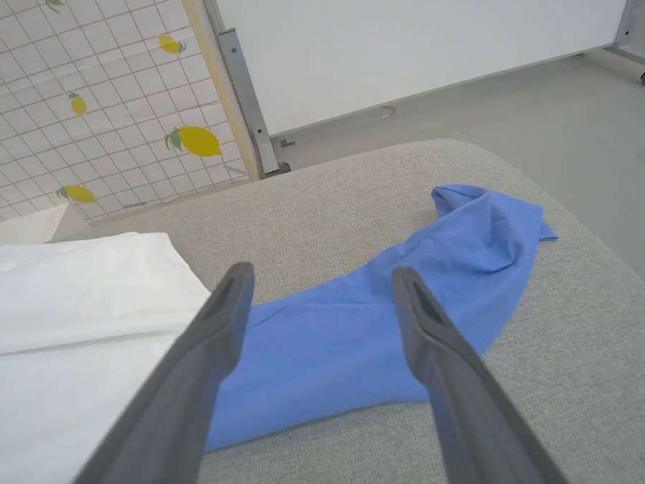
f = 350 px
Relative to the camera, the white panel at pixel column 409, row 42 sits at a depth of 96cm.
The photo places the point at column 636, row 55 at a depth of 107cm.
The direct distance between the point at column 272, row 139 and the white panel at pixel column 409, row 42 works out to 48cm.
